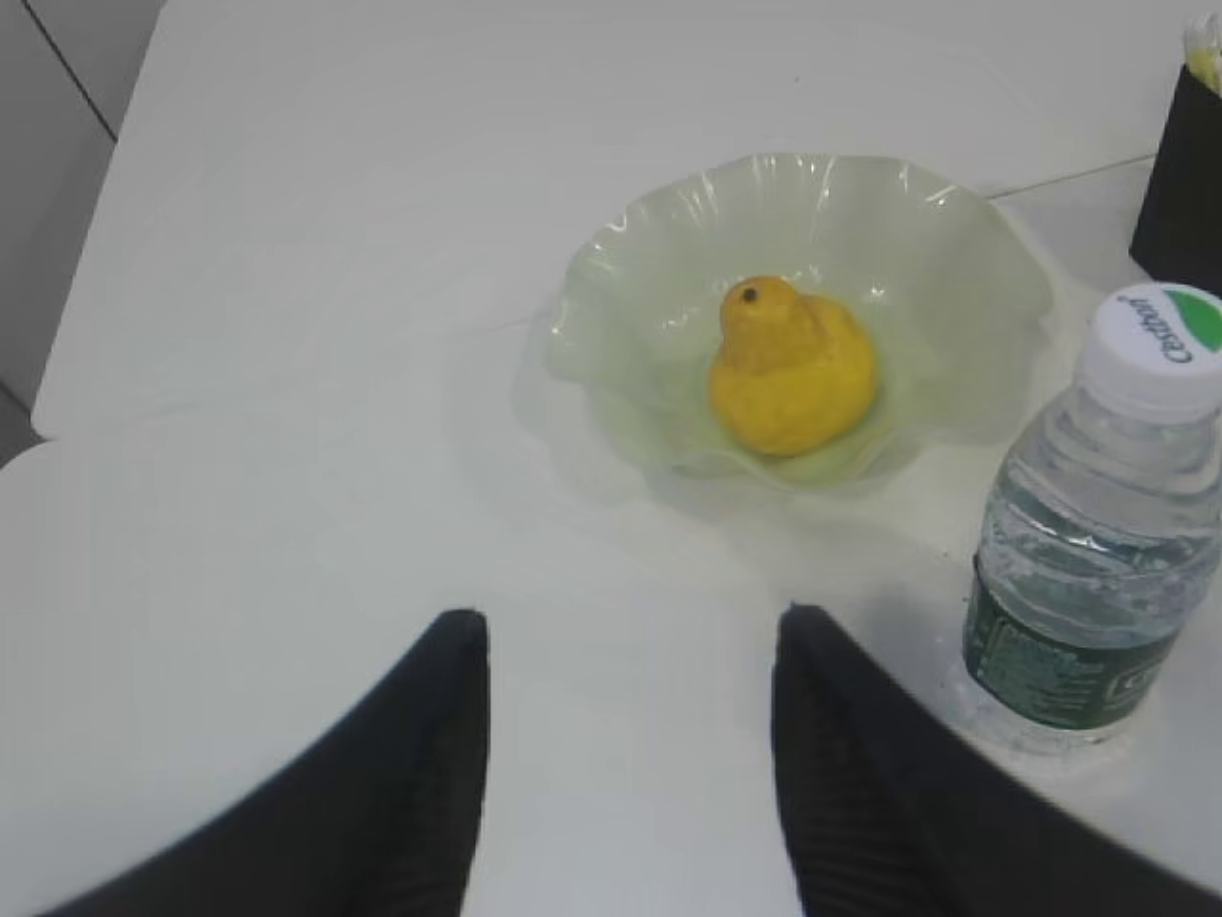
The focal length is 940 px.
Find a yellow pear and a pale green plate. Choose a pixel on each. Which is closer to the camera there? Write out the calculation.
Yellow pear: at (795, 367), depth ≈ 39.0 cm
Pale green plate: at (875, 234), depth ≈ 48.0 cm
Compare the depths: 39.0 < 48.0
Closer to the camera: yellow pear
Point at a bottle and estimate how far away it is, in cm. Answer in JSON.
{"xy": [1096, 558], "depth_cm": 25.1}
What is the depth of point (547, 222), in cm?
58.5
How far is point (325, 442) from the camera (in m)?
0.491
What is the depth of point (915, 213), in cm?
46.6
